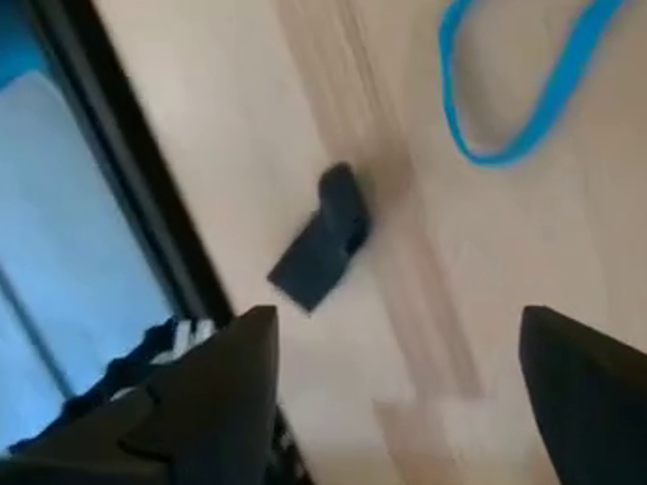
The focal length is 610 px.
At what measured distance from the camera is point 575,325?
94 millimetres

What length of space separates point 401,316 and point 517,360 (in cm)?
4.0

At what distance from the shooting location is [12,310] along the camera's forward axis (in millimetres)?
1366

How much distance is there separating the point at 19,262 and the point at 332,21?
128.2 cm

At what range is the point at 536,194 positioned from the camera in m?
0.16

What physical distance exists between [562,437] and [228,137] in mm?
147

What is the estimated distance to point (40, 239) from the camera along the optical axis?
1216 mm

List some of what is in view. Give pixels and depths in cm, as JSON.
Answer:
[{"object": "small black block", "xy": [321, 241], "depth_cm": 19.7}]

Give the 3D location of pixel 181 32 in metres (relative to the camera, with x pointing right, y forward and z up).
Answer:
(-0.045, 0.193, 0.067)

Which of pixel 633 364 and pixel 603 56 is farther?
pixel 603 56

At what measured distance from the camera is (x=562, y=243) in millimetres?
167

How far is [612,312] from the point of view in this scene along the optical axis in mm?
169

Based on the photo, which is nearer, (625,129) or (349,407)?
(625,129)

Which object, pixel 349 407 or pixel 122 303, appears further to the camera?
pixel 122 303

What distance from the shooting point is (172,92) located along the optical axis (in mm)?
206

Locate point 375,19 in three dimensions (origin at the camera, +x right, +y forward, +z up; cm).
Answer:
(1.4, 16.2, 6.1)

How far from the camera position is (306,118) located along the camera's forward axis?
186mm

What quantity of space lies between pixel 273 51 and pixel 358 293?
0.08 metres
